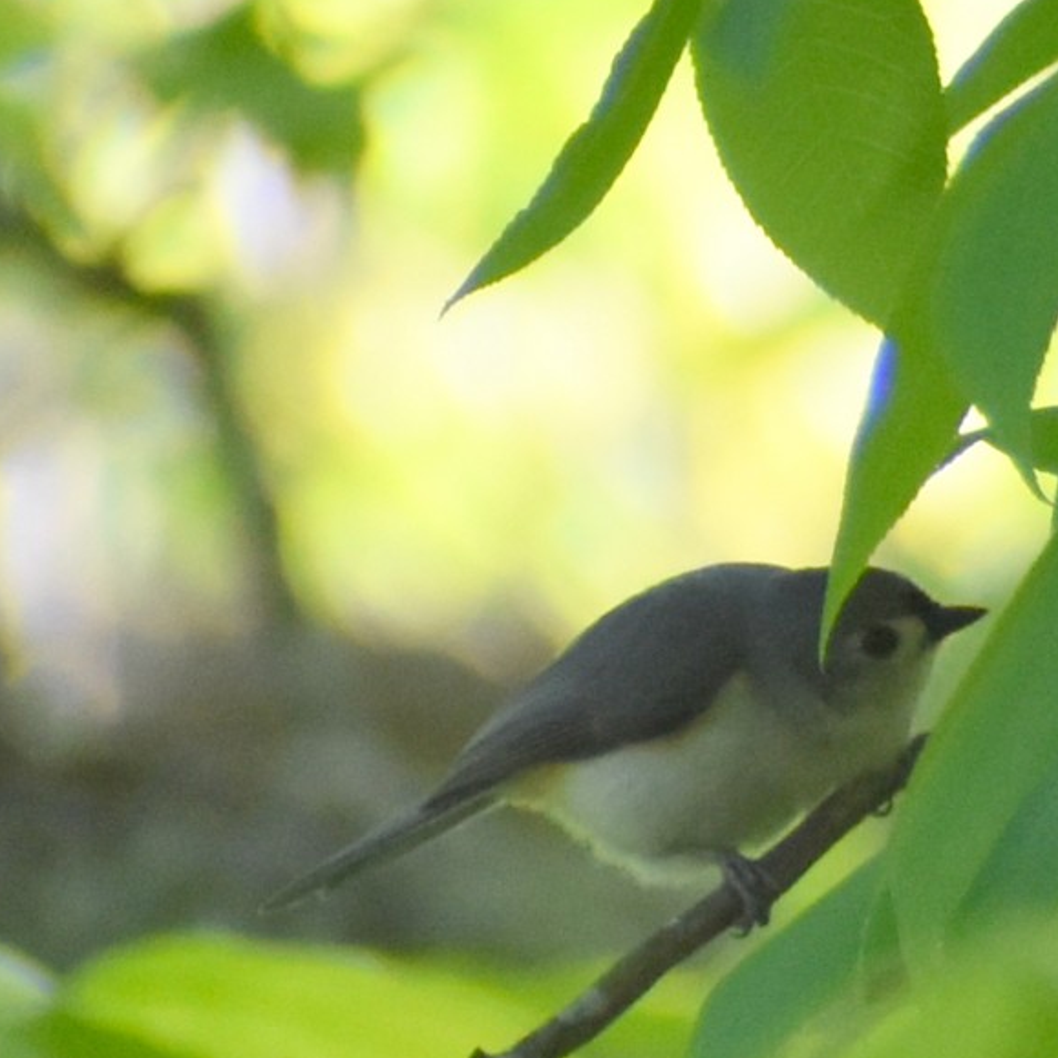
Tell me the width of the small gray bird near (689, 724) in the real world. Roughly 0.063 m.
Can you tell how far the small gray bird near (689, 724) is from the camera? Roughly 0.701 m from the viewpoint.
